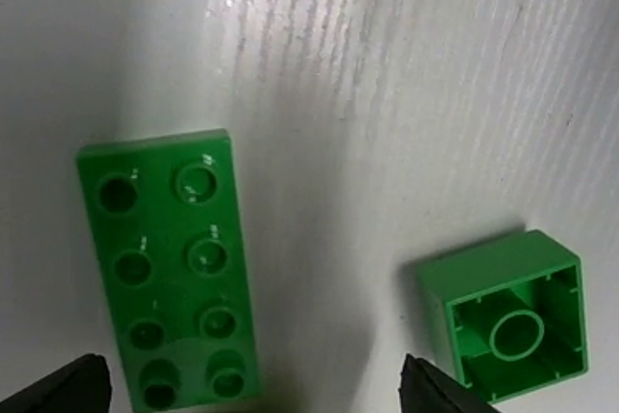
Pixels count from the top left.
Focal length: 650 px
For someone opposite the camera, to bring the small dark green lego near (158, 197) closer to the green brick near (503, 300), should I say move it to your right or left?
=> Left
Is pulling the small dark green lego near (158, 197) to the left in the photo a way to move it away from the green brick near (503, 300)?
=> Yes
